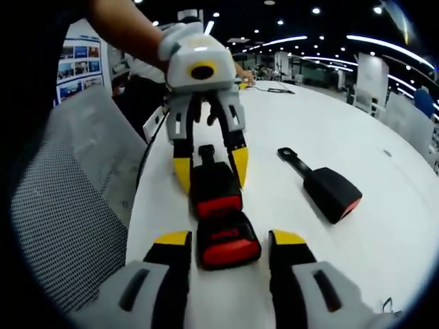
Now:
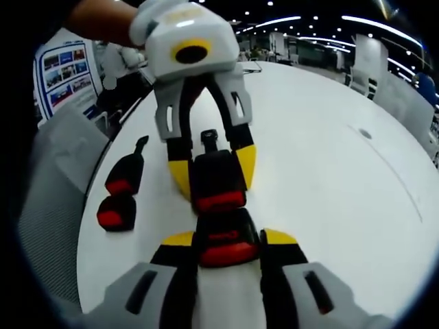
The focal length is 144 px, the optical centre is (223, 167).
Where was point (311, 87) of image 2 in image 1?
[334, 110]
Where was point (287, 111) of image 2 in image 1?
[332, 134]
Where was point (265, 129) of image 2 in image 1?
[327, 149]
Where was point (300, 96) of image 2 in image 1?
[332, 120]
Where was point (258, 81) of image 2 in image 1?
[288, 102]
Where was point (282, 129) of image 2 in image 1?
[338, 151]
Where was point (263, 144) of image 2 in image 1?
[334, 163]
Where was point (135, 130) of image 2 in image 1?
hidden
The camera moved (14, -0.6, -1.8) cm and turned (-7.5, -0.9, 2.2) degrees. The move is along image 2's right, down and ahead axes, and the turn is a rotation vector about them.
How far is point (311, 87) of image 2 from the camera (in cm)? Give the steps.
Match in image 1: (334, 110)
Lens distortion: too large to triangulate
Depth by eye ~ 45.1 cm
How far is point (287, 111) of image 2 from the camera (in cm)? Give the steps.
Match in image 1: (332, 134)
Lens distortion: too large to triangulate
Depth by eye ~ 29.4 cm
